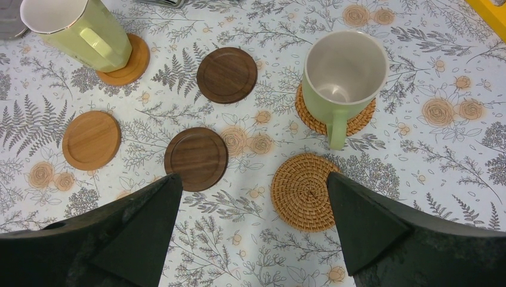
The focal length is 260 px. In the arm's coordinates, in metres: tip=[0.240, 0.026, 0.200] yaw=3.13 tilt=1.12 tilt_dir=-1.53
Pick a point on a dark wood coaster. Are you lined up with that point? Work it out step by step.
Dark wood coaster: pixel (196, 152)
Spot straight below the gripper: (272, 196)
Error right in the picture ≈ -0.105 m
Error up in the picture ≈ 0.060 m
Picture right, in the arm's axes = (cos(yaw), sin(yaw)) = (cos(3.13), sin(3.13)) = (-1.000, 0.012)
Picture up, in the arm's axes = (-sin(yaw), cos(yaw)) = (-0.012, -1.000)
Move = error right × picture right + error up × picture up = -0.105 × (-1.000, 0.012) + 0.060 × (-0.012, -1.000) = (0.104, -0.061) m
Target = tip + move = (0.240, 0.026) + (0.104, -0.061) = (0.344, -0.035) m
Length of the move = √(0.104² + (-0.061)²) = 0.121 m
Lined up (within 0.02 m)? 0.121 ≥ 0.02, so no
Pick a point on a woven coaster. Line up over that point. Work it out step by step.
Woven coaster: pixel (299, 194)
Spot straight below the gripper: (272, 196)
Error right in the picture ≈ 0.035 m
Error up in the picture ≈ 0.002 m
Picture right, in the arm's axes = (cos(yaw), sin(yaw)) = (cos(3.13), sin(3.13)) = (-1.000, 0.012)
Picture up, in the arm's axes = (-sin(yaw), cos(yaw)) = (-0.012, -1.000)
Move = error right × picture right + error up × picture up = 0.035 × (-1.000, 0.012) + 0.002 × (-0.012, -1.000) = (-0.035, -0.002) m
Target = tip + move = (0.240, 0.026) + (-0.035, -0.002) = (0.205, 0.024) m
Length of the move = √((-0.035)² + (-0.002)²) = 0.035 m
Lined up before the move (within 0.02 m)? 0.035 ≥ 0.02, so no
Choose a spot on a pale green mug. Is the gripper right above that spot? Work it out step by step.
Pale green mug: pixel (345, 76)
Spot straight below the gripper: (272, 196)
Error right in the picture ≈ 0.094 m
Error up in the picture ≈ 0.142 m
Picture right, in the arm's axes = (cos(yaw), sin(yaw)) = (cos(3.13), sin(3.13)) = (-1.000, 0.012)
Picture up, in the arm's axes = (-sin(yaw), cos(yaw)) = (-0.012, -1.000)
Move = error right × picture right + error up × picture up = 0.094 × (-1.000, 0.012) + 0.142 × (-0.012, -1.000) = (-0.096, -0.141) m
Target = tip + move = (0.240, 0.026) + (-0.096, -0.141) = (0.144, -0.115) m
Length of the move = √((-0.096)² + (-0.141)²) = 0.171 m
Lined up (within 0.02 m)? 0.171 ≥ 0.02, so no
